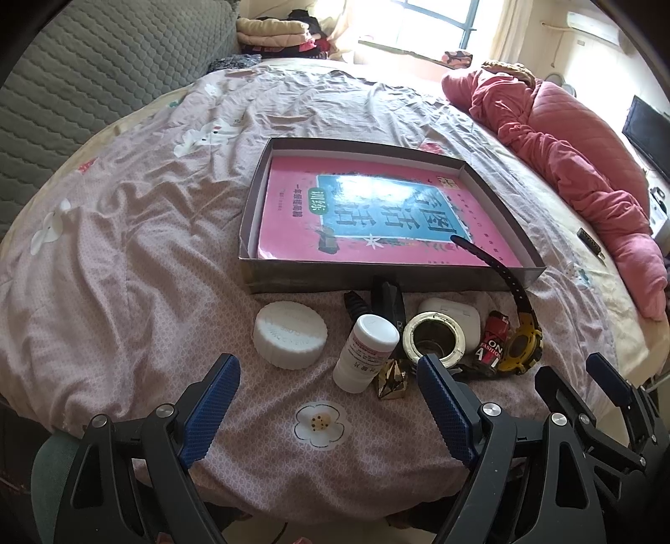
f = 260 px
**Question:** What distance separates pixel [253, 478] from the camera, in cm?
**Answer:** 12.5cm

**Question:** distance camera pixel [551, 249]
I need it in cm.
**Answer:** 28.9cm

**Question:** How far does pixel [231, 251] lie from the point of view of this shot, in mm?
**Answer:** 218mm

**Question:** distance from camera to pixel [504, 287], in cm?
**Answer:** 22.9cm

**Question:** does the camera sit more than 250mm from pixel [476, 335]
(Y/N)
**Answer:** N

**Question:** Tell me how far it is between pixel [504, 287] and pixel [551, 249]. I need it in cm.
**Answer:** 17.9cm

